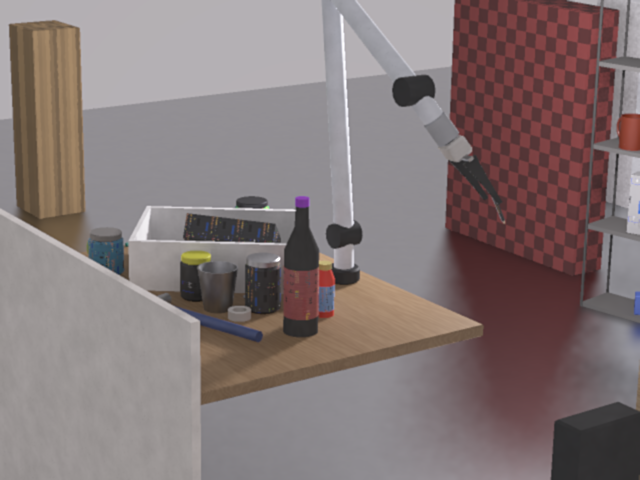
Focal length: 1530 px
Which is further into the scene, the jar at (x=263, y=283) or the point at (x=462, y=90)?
the point at (x=462, y=90)
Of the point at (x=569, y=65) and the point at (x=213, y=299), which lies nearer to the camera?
the point at (x=213, y=299)
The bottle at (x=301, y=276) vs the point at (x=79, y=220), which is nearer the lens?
the bottle at (x=301, y=276)
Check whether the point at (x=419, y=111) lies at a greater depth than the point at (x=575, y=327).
no
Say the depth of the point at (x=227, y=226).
around 3.63 meters
